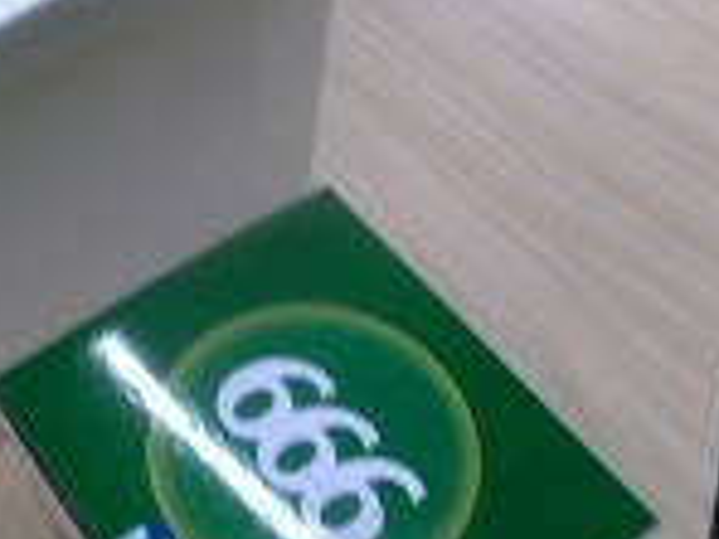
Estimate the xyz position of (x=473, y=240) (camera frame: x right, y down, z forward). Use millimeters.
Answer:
(29, -7, 289)

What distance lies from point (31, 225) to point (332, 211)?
2.22 inches

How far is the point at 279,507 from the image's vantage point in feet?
0.538

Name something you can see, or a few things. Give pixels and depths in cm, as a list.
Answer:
- box [327,488]: 16.7 cm

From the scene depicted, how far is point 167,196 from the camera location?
0.222 meters

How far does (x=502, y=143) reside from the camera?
309 mm

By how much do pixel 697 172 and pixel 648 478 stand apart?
9.5cm

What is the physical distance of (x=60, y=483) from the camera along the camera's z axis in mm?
163

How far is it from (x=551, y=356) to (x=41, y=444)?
0.144 meters

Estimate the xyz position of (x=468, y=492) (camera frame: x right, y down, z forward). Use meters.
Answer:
(0.017, 0.035, 0.169)

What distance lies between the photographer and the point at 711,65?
0.330 meters

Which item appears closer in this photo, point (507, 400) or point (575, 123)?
point (507, 400)

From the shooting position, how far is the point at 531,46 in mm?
331

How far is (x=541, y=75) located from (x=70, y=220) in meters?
0.171

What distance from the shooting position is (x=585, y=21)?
33.8cm

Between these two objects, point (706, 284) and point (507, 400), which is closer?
point (507, 400)

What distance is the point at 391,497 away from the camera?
0.167 m

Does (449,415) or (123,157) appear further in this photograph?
(123,157)
